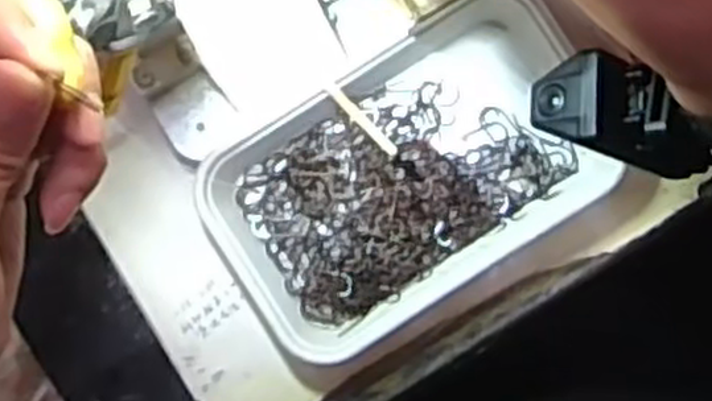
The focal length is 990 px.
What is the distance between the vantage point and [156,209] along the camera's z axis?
1.522 feet

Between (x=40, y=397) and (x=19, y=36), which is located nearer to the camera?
(x=19, y=36)

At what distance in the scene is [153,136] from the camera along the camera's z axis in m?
0.46

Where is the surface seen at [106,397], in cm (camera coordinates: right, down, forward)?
(-11.8, 9.3, 46.9)

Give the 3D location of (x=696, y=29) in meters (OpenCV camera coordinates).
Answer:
(0.092, -0.046, 0.265)

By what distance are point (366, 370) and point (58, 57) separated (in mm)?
223

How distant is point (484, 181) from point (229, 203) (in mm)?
117

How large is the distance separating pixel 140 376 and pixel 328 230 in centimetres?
11.3

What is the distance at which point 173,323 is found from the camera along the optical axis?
0.46 meters

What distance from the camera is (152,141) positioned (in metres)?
0.46

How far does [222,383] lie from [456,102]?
0.17 metres

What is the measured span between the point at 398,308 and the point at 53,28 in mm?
208

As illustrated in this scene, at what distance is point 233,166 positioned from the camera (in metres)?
0.46

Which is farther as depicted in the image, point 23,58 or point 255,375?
point 255,375

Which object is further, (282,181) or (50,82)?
(282,181)

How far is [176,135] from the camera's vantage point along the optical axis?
44.7 centimetres

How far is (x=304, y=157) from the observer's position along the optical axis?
45.5 cm

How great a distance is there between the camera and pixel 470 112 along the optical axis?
451mm

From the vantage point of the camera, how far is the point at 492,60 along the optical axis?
452 mm

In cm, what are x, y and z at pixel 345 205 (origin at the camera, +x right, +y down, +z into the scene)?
(-0.5, 0.2, 45.2)

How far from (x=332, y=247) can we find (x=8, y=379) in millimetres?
167
